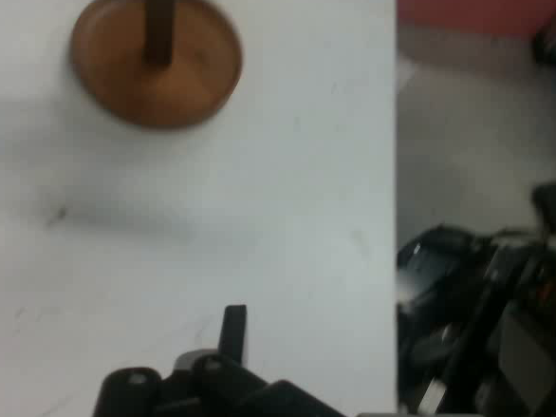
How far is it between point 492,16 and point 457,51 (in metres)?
0.100

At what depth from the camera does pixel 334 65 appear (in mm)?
551

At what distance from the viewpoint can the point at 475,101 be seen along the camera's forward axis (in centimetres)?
125.4

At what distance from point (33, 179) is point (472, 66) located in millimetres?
1079

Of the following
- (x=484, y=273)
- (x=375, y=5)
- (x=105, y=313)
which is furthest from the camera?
(x=484, y=273)

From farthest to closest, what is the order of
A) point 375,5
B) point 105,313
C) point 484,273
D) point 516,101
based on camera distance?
point 516,101 > point 484,273 > point 375,5 > point 105,313

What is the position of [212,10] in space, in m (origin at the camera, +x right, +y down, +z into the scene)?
(-0.060, -0.180, 0.528)

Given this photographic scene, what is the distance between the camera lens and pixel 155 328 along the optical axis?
1.403 ft

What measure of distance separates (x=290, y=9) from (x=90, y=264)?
313mm

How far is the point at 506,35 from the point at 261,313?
3.725 feet

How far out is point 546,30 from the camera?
129.2 cm

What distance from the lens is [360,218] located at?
49.1 cm

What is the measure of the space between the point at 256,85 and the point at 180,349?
24.5cm

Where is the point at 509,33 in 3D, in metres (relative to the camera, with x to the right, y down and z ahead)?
(0.524, -0.397, 1.320)

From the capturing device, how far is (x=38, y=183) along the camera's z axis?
45.5 centimetres

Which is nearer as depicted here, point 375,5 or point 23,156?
point 23,156

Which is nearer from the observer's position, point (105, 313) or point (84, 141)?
point (105, 313)

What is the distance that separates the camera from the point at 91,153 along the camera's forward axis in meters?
0.471

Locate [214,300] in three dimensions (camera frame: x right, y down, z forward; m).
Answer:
(-0.049, 0.071, 0.443)

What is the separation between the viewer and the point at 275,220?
1.562 ft

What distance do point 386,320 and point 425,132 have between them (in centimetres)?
81.1

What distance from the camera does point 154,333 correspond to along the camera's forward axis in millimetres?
426
